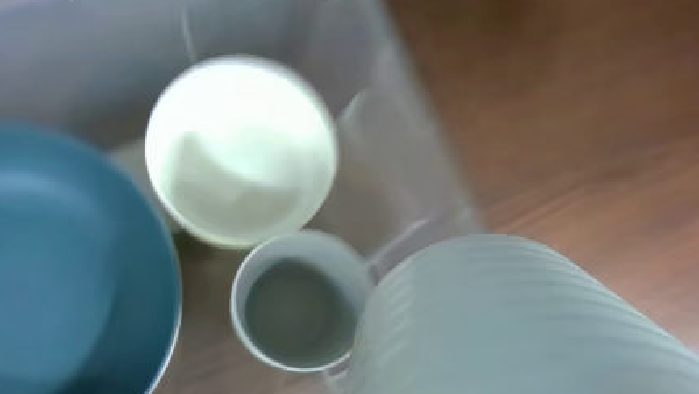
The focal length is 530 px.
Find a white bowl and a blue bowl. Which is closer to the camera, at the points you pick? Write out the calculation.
White bowl: pixel (239, 131), depth ≈ 37.4 cm
Blue bowl: pixel (4, 280), depth ≈ 33.4 cm
Comparison: 33.4 < 37.4
Answer: blue bowl
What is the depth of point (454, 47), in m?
0.459
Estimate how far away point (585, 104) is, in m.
0.482
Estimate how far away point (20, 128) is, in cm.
30.2
